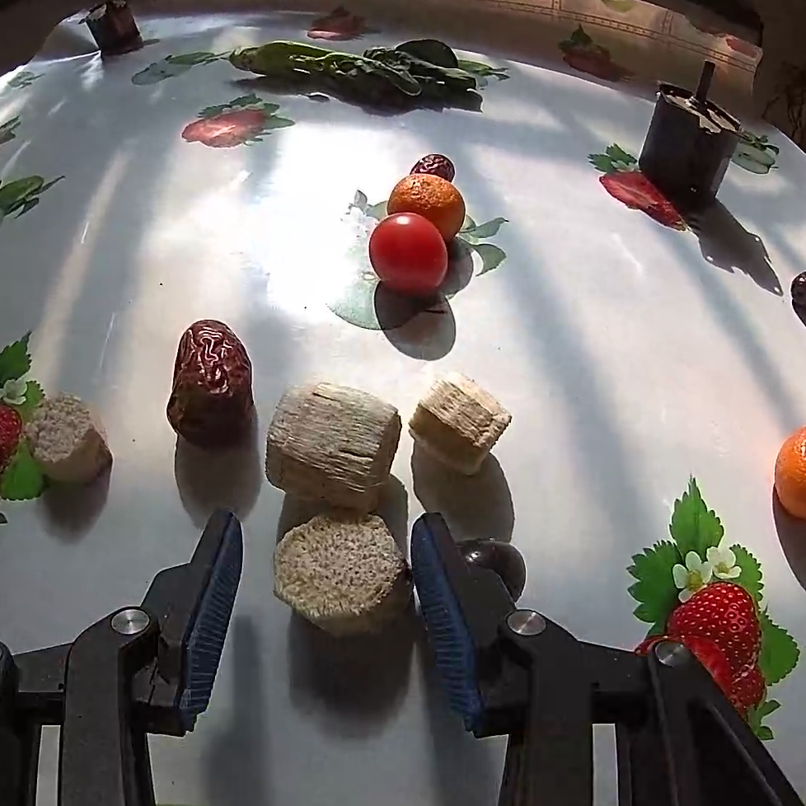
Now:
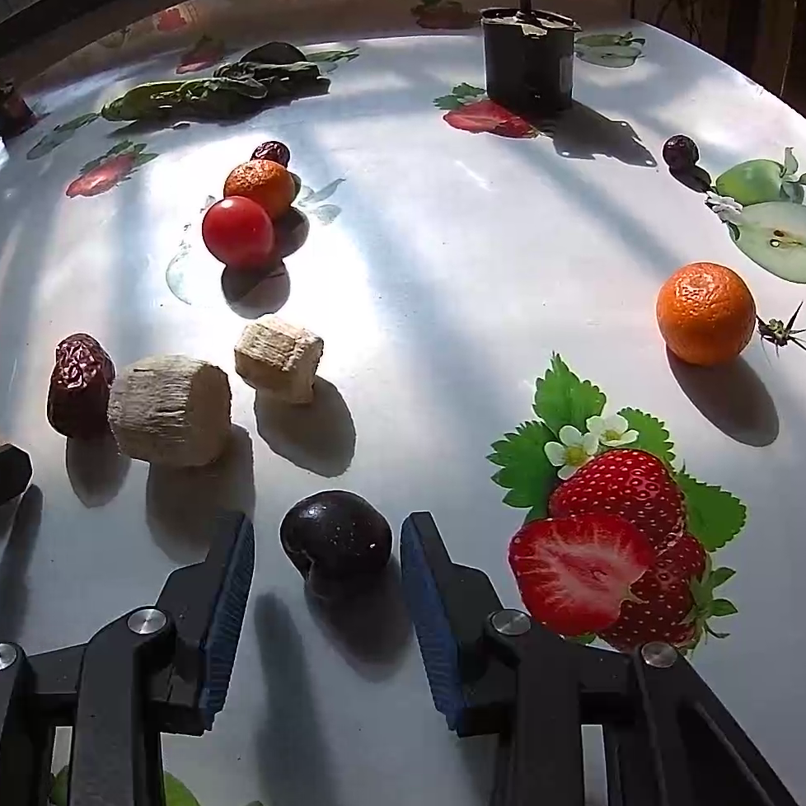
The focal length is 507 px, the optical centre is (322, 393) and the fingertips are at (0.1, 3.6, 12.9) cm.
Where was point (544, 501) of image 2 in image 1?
[664, 619]
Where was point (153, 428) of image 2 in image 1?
[330, 468]
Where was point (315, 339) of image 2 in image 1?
[508, 417]
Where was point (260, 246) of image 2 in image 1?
[432, 277]
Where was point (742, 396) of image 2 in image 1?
out of view
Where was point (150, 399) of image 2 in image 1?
[332, 434]
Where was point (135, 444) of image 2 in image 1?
[294, 475]
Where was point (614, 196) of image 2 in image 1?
[747, 319]
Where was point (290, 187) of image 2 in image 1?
[459, 215]
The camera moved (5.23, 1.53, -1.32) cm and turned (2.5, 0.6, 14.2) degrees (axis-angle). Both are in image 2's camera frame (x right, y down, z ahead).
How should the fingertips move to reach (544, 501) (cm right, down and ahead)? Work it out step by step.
Same point in image 1: (664, 619)
Lens distortion: too large to triangulate
Depth by eye ≈ 12.4 cm
Right of the camera ≈ 5.9 cm
Down from the camera ≈ 2.9 cm
From the fingertips = (right, down, depth) - fingertips = (5.9, 2.9, 12.4) - (0.1, 3.6, 12.9) = (5.8, -0.7, -0.5) cm
Between the fingers? no
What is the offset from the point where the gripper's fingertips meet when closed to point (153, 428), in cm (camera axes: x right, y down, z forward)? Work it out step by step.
Same point in image 1: (330, 468)
Lens distortion: small
Corrected for the turn = (330, 468) rotated by (-2.5, -0.6, -14.2) degrees = (346, 487)
Parallax in x = 346 - 153 = 193 px
Pixels from centre = 346 - 322 = 24 px
Depth = (focal length · move right - pixels from centre · move ahead) / parallax = (507 · 5.23 - 24 · (-1.32)) / 193 = (2651.61 - (-31.68)) / 193 = 2683.29 / 193 = 13.9 cm
Right of the camera ≈ -4.8 cm
Down from the camera ≈ 1.0 cm
From the fingertips = (right, down, depth) - fingertips = (-4.8, 1.0, 13.9) - (0.1, 3.6, 12.9) = (-4.9, -2.6, 1.0) cm
Between the fingers? no
